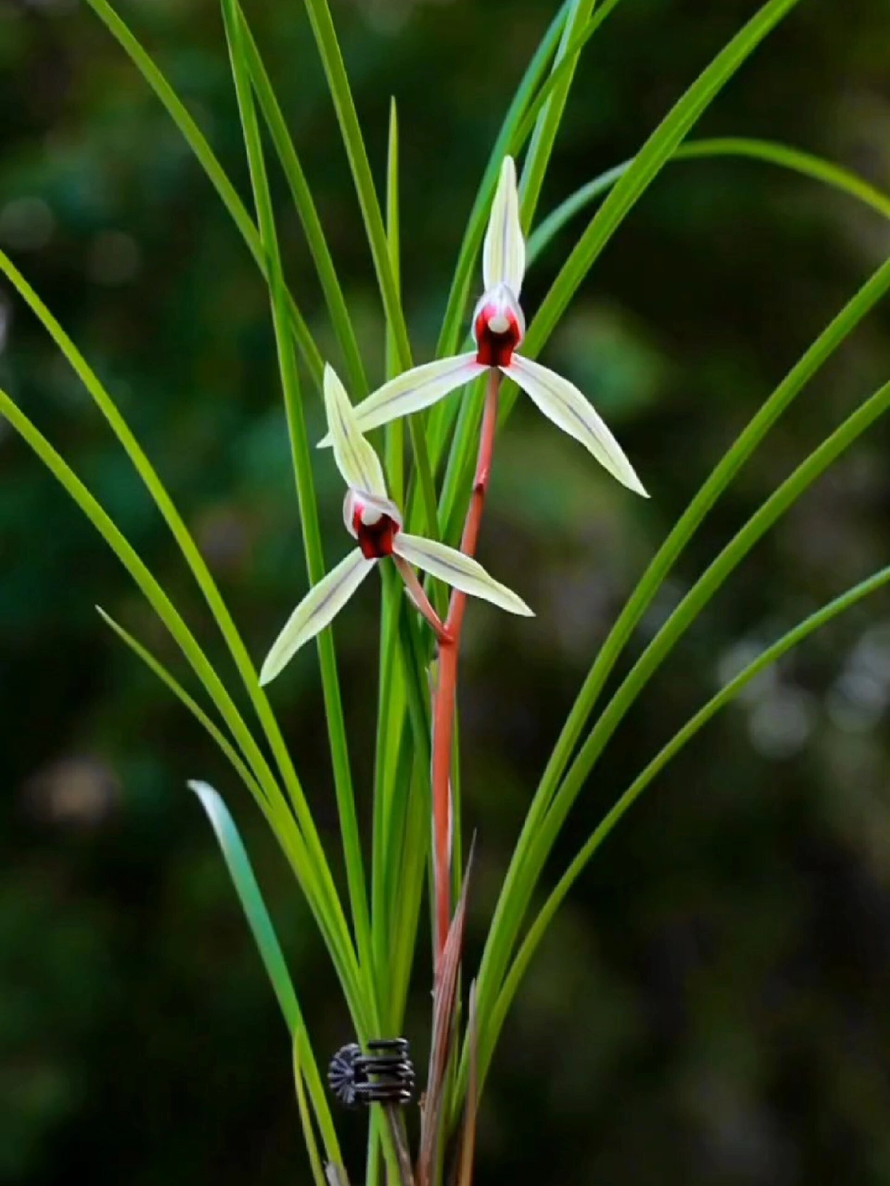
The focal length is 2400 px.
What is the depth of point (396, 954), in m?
0.440
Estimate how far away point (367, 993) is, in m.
0.434
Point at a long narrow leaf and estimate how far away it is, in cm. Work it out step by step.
Location: (267, 950)
Edges: (206, 783), (338, 1160)
Size in pixels = sqrt((338 - 206)^2 + (1160 - 783)^2) = 399 px
Actual size: about 7.8 cm
Distance = focal length * actual size / size in pixels = 2400 * 7.8 / 399 = 46.9 cm
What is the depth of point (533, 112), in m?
0.452
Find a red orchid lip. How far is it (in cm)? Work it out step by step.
Location: (497, 327)
Edges: (494, 365), (502, 285)
Size in pixels = sqrt((502 - 494)^2 + (365 - 285)^2) = 80 px
Actual size: about 1.3 cm
Distance = focal length * actual size / size in pixels = 2400 * 1.3 / 80 = 39.0 cm
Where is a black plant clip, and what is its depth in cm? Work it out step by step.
Location: (373, 1074)
Edges: (327, 1079), (413, 1068)
Size in pixels = sqrt((413 - 327)^2 + (1079 - 1068)^2) = 87 px
Actual size: about 1.5 cm
Distance = focal length * actual size / size in pixels = 2400 * 1.5 / 87 = 41.4 cm
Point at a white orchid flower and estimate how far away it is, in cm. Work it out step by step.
Location: (500, 351)
Edges: (505, 157), (645, 496)
Size in pixels = sqrt((645 - 505)^2 + (496 - 157)^2) = 367 px
Actual size: about 6.1 cm
Distance = focal length * actual size / size in pixels = 2400 * 6.1 / 367 = 39.9 cm
